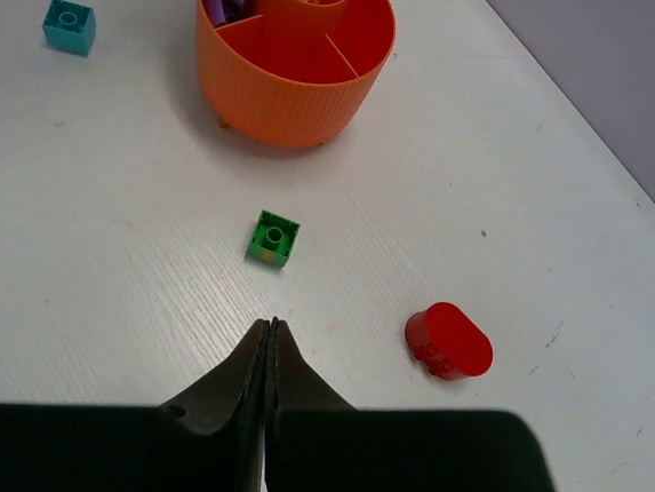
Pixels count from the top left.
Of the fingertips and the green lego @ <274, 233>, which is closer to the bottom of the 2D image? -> The fingertips are closer to the bottom edge than the green lego @ <274, 233>.
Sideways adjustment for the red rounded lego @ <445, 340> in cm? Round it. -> Just about 12 cm right.
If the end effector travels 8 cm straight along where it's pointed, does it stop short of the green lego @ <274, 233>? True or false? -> True
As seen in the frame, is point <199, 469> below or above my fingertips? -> Point <199, 469> appears below the fingertips in the frame.
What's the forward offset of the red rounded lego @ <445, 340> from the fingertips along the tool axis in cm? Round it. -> Roughly 10 cm ahead of the tips.
